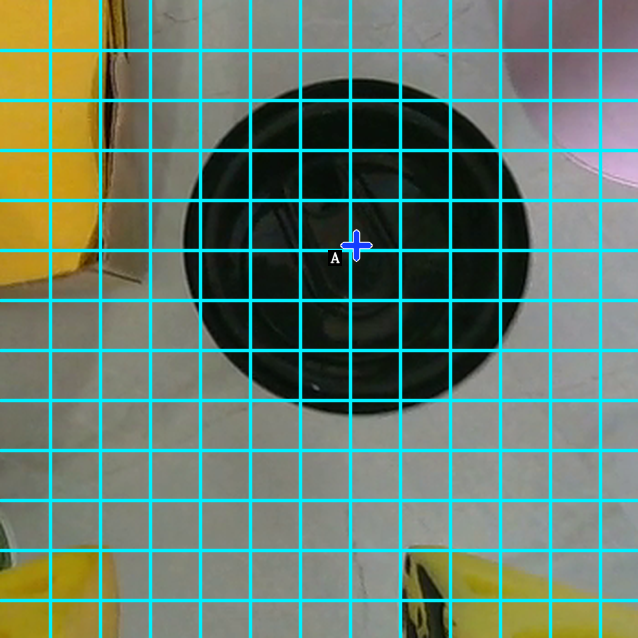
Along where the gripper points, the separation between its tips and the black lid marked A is 5.0 inches.
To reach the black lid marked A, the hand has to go right.
